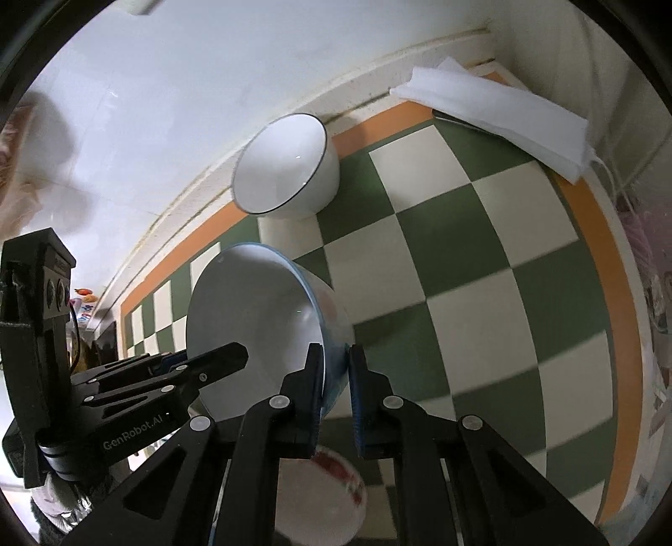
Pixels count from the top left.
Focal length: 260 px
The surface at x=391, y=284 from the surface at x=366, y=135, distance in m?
0.159 m

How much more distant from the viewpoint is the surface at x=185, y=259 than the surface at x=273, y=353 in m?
0.195 m

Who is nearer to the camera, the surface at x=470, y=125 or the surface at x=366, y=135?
the surface at x=470, y=125

